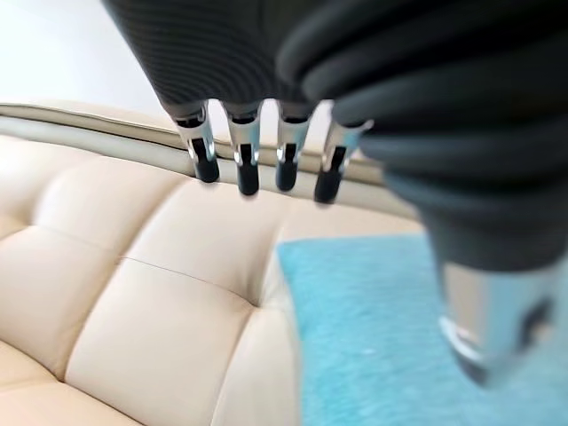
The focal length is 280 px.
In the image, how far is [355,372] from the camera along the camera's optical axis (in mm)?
232

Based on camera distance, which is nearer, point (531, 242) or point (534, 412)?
point (531, 242)

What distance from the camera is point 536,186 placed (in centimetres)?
6.2

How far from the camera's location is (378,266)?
289mm

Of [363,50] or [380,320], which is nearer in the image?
[363,50]

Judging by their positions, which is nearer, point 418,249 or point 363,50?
point 363,50

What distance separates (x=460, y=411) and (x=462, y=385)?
1.9cm

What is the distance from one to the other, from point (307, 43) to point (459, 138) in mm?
43

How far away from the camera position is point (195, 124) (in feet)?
0.455

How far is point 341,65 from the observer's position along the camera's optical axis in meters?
0.066

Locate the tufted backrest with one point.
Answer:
(133, 222)

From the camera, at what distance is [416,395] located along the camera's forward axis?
8.60 inches

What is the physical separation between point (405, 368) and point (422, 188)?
203mm

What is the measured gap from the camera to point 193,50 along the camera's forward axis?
75 mm

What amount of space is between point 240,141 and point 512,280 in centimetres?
14.1

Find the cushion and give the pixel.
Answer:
(382, 338)

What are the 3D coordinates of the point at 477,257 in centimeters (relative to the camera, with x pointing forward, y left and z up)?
(8.0, -5.4, -0.8)

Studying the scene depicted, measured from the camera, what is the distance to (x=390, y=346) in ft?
0.788

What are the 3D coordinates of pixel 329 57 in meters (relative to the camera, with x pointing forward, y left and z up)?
(0.066, -0.009, 0.040)
